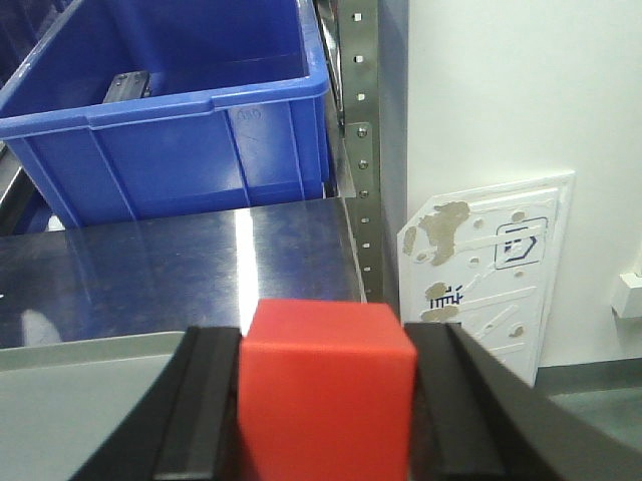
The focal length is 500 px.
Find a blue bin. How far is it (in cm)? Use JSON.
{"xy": [170, 111], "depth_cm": 48.0}
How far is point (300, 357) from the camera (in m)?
0.086
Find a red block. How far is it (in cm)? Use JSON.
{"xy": [323, 386], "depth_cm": 8.8}
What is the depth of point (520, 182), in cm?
85.0
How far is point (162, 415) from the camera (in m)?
0.084
